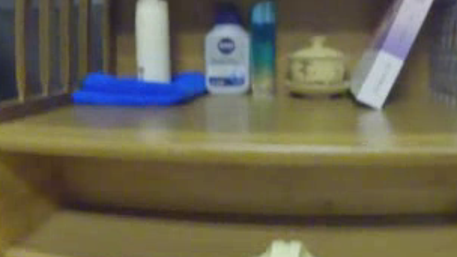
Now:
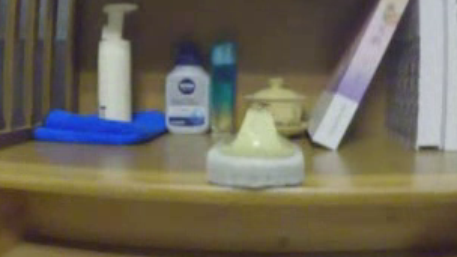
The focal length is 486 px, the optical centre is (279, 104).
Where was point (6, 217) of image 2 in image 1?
[43, 184]
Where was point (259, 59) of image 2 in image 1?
[299, 17]
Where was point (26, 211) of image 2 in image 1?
[63, 177]
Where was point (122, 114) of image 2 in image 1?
[161, 76]
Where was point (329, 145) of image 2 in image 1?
[374, 103]
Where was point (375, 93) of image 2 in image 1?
[419, 51]
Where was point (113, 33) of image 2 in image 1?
out of view
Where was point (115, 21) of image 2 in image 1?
out of view
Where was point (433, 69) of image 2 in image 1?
out of view
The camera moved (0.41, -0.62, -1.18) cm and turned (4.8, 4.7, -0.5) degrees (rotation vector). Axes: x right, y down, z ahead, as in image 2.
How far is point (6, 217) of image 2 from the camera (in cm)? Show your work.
Same point in image 1: (43, 184)
Lens distortion: too large to triangulate
Estimated depth ≈ 42.6 cm
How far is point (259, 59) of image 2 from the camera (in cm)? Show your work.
Same point in image 1: (299, 17)
Lens distortion: too large to triangulate
Estimated depth ≈ 68.5 cm
